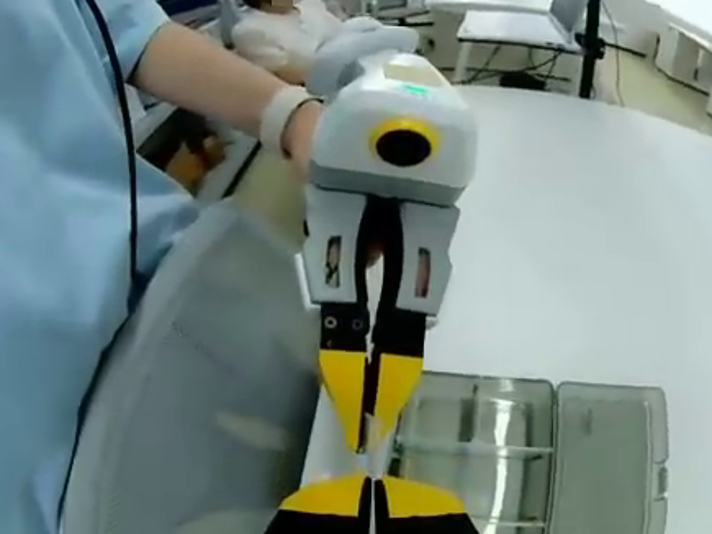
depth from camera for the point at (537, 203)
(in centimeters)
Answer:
The point at (537, 203) is at a depth of 38.6 cm.
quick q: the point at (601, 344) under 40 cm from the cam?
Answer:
yes
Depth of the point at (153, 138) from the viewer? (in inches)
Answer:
From the viewpoint of this photo, the point at (153, 138) is 52.0 in away.
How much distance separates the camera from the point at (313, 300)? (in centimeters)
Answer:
The distance between the lens and the point at (313, 300) is 15.8 cm.
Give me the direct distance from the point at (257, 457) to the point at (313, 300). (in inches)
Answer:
The distance separating the point at (257, 457) and the point at (313, 300) is roughly 8.7 in.
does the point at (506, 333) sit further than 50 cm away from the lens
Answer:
no
